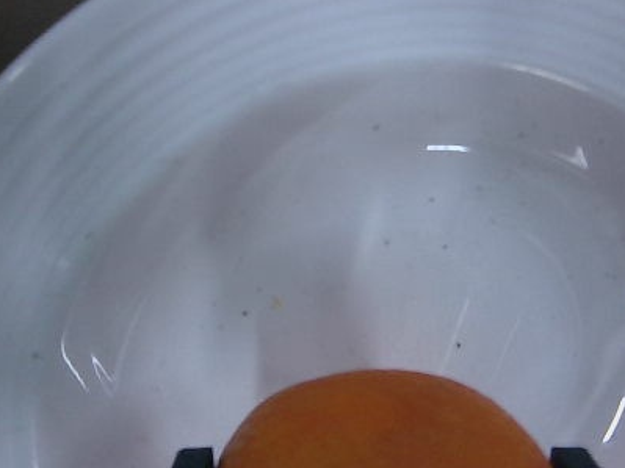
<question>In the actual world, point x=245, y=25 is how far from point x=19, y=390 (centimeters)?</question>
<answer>9.0</answer>
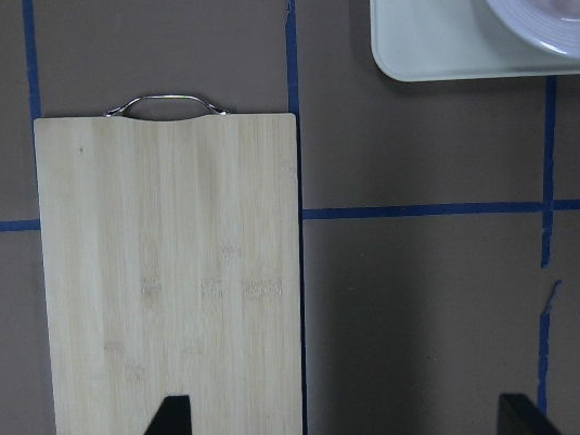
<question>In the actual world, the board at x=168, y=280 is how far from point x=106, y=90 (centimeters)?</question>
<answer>18.4</answer>
